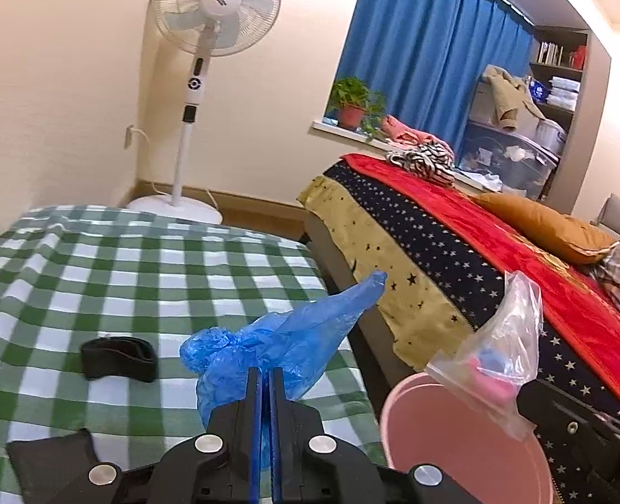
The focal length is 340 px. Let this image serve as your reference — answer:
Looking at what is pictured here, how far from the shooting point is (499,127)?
1.999m

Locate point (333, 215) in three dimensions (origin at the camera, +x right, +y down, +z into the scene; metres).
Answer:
(0.074, -0.113, 1.043)

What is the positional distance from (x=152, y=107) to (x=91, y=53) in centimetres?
78.6

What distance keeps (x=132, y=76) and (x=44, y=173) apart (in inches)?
25.25

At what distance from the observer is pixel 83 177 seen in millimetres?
688

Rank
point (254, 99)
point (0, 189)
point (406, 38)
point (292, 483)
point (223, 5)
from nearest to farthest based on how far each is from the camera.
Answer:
point (292, 483), point (0, 189), point (223, 5), point (254, 99), point (406, 38)

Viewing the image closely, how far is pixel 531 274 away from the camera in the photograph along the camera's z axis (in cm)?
44.9

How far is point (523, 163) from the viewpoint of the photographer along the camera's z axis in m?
1.944

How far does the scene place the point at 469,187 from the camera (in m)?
1.863

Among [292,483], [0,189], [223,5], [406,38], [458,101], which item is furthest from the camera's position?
[458,101]

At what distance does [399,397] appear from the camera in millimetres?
343

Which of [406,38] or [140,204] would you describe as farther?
[406,38]

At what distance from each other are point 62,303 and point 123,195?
1038 millimetres

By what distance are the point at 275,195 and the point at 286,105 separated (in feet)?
1.432

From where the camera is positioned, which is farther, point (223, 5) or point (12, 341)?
point (223, 5)

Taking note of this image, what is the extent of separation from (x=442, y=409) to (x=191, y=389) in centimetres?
32.0

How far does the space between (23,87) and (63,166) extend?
263 mm

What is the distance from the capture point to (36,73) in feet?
1.108

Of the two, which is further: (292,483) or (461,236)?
(461,236)

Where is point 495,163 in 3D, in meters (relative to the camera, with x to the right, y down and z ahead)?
(1.320, -0.648, 2.102)

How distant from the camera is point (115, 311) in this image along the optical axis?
0.982ft

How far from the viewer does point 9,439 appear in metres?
0.136

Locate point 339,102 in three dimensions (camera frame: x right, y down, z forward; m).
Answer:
(0.177, -0.821, 1.743)
